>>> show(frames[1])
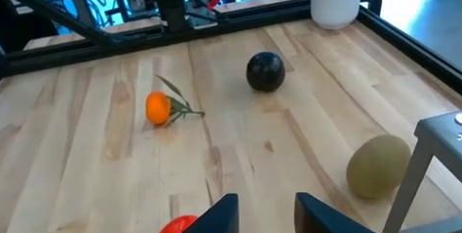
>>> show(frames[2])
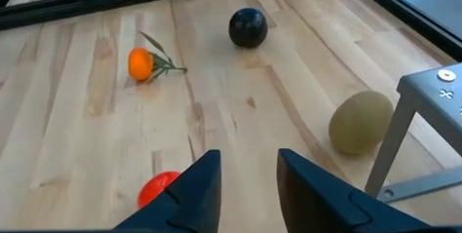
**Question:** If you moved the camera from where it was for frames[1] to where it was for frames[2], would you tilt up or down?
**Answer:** down

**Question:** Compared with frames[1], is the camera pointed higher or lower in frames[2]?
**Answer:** lower

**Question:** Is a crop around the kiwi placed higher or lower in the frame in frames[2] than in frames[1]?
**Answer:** higher

